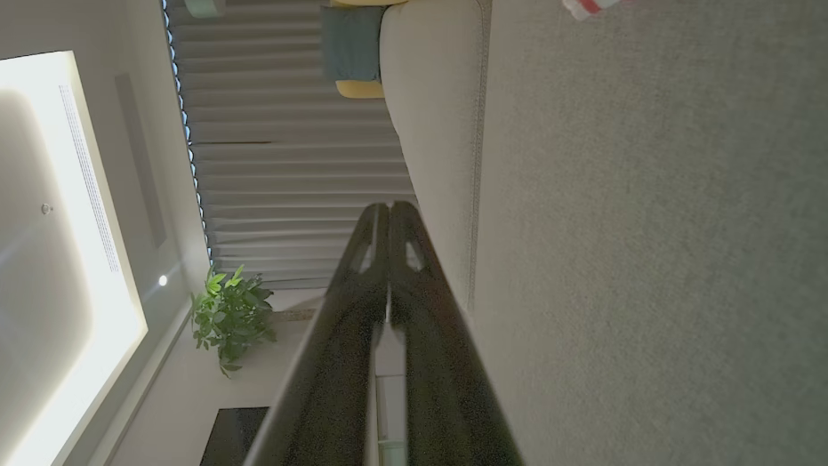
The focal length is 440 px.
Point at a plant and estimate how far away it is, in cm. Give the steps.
Position in the image: (232, 307)
Edge pixels: (197, 341), (263, 288)
Size in pixels = sqrt((263 - 197)^2 + (341 - 288)^2) = 85 px
True size: about 67.7 cm
Depth = focal length * true size / size in pixels = 440 * 67.7 / 85 = 350.4 cm
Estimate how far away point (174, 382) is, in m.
3.41
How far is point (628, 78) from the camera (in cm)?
18.0
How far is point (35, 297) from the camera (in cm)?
263.2
